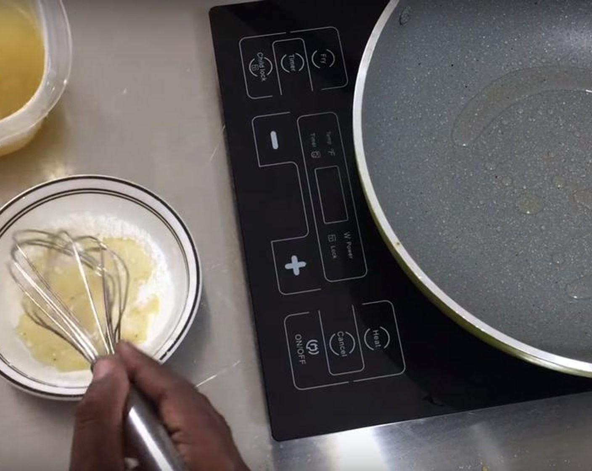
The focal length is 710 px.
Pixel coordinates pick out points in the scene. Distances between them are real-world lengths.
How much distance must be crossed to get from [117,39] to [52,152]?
0.39 ft

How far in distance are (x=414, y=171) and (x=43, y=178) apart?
315 mm

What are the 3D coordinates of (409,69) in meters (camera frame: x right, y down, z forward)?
(0.10, -0.15, 0.63)

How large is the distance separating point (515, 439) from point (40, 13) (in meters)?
0.51

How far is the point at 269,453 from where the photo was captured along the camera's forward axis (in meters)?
0.54

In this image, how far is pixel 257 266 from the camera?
1.87ft

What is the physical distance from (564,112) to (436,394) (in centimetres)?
29

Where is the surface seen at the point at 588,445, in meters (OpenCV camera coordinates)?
(0.23, 0.16, 0.56)

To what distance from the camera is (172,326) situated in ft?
1.74

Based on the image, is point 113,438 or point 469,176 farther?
point 469,176

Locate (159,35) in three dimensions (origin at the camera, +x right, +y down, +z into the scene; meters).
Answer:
(-0.12, -0.18, 0.64)

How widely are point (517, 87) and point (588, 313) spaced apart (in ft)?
0.71

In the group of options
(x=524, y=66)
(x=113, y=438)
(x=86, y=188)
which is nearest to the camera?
(x=113, y=438)

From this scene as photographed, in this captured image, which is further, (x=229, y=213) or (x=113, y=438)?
(x=229, y=213)

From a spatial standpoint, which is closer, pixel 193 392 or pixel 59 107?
pixel 193 392

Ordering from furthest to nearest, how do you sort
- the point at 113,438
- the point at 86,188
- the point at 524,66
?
1. the point at 524,66
2. the point at 86,188
3. the point at 113,438

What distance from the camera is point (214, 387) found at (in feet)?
1.82

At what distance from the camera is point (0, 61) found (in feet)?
1.87

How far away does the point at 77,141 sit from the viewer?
1.98 ft

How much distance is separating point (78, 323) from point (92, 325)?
13 mm

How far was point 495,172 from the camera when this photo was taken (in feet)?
2.07

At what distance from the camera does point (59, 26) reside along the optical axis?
1.90 feet

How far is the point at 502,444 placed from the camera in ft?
1.82
